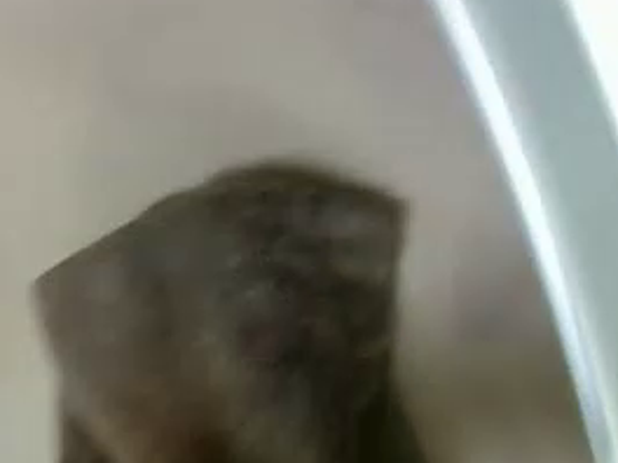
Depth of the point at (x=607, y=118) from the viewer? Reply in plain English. The camera sees the point at (x=607, y=118) at a depth of 0.165m.
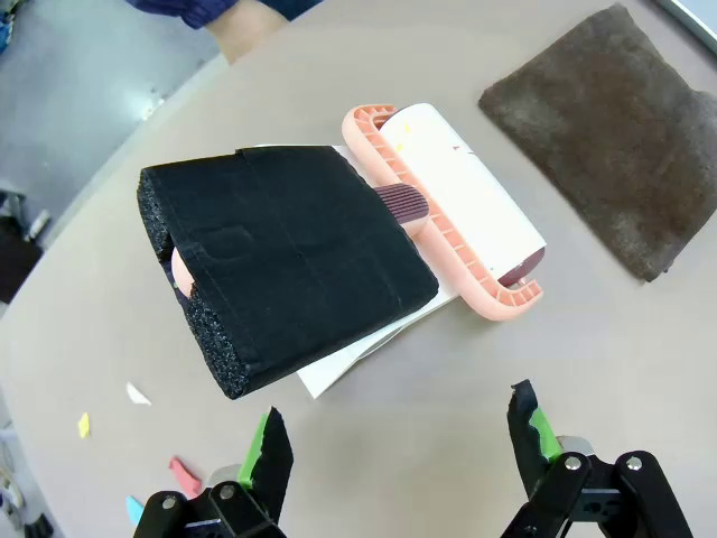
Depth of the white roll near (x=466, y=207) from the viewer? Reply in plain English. The camera sees the white roll near (x=466, y=207) at a depth of 0.179m.
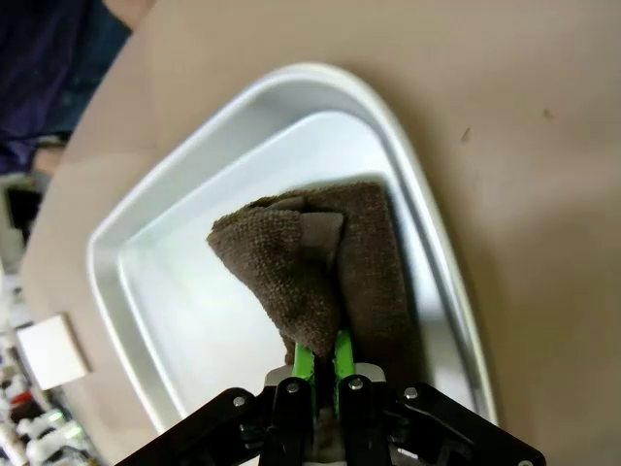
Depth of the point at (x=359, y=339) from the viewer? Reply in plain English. The camera sees the point at (x=359, y=339) at a depth of 0.129m.
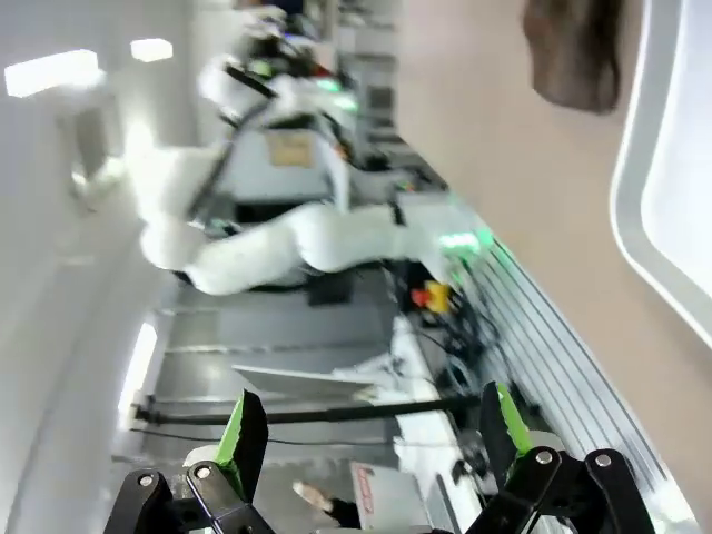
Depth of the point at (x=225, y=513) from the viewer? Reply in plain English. The camera sees the point at (x=225, y=513) at a depth of 0.079m.
